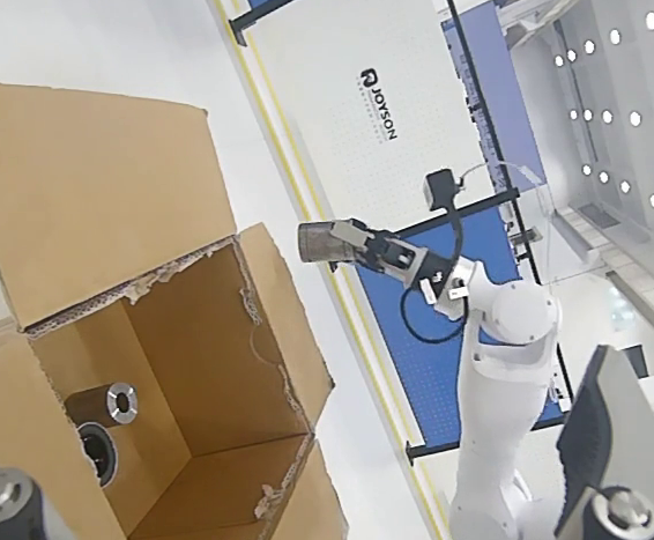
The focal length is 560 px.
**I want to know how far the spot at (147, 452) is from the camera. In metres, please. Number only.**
0.548

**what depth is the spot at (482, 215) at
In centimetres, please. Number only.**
299.9

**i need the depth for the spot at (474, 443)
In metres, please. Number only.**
0.690

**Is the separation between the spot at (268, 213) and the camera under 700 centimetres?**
yep

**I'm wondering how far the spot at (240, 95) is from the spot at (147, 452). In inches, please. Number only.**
100.5

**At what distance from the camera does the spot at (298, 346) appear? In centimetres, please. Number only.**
62.0

